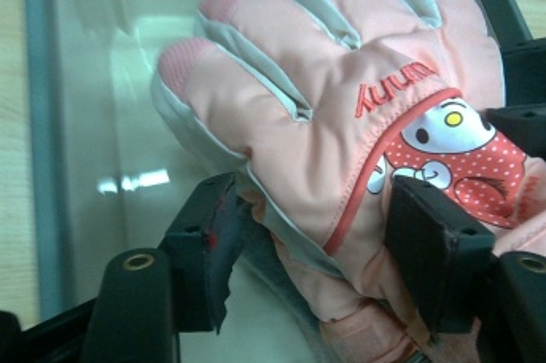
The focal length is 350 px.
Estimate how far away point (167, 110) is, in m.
0.107
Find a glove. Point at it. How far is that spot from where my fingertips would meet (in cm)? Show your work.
Where the fingertips would meet: pixel (311, 214), depth: about 11.4 cm
Glove: pixel (317, 93), depth: about 10.4 cm
Forward = object depth - fingertip depth = 10.4 - 11.4 = -1.0 cm
Right of the fingertips: about 0.1 cm
Down from the fingertips: about -3.7 cm
Straight-line distance = sqrt(forward^2 + right^2 + down^2) = sqrt((-1.0)^2 + 0.1^2 + (-3.7)^2) = 3.8 cm
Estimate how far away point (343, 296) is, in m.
0.110
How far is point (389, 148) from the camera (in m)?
0.098
